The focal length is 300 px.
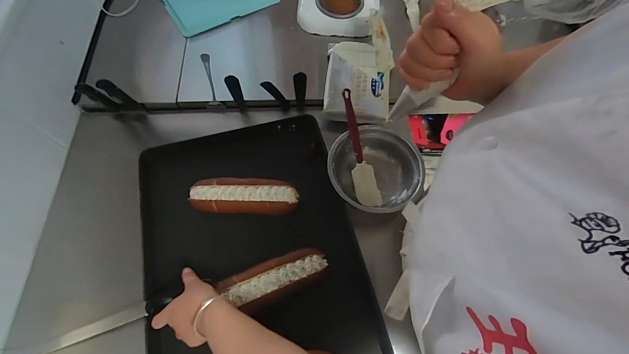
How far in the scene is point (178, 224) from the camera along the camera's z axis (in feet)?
2.088

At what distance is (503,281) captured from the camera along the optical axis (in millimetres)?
187

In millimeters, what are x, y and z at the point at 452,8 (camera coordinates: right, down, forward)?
(117, -143, 252)

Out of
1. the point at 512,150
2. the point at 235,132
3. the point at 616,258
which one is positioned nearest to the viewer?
the point at 616,258

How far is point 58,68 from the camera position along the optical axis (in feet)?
2.182

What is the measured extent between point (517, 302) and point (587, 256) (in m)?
0.044

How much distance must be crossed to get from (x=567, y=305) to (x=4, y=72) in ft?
2.974

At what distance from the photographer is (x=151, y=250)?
1.961 ft

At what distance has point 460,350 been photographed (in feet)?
0.619

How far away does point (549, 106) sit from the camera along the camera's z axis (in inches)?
8.53

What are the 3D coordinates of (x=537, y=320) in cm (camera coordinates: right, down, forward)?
(12.1, 7.8, 16.1)

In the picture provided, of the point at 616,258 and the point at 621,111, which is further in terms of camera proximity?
the point at 621,111

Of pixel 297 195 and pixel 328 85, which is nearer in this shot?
pixel 297 195

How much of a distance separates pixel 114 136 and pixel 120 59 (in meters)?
0.281

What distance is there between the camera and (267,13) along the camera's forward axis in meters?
0.845

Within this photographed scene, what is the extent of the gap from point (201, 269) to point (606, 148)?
24.38 inches

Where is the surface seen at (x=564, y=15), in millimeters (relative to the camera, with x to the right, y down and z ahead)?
(280, -181, 333)

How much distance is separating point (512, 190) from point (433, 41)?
0.154 meters

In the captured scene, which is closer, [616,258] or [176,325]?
[616,258]

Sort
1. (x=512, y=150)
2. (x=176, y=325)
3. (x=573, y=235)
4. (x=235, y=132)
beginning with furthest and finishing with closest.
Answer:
(x=235, y=132)
(x=176, y=325)
(x=512, y=150)
(x=573, y=235)

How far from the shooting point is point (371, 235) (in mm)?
572

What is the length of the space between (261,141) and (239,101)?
11.3 centimetres

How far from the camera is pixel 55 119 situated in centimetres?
67.3
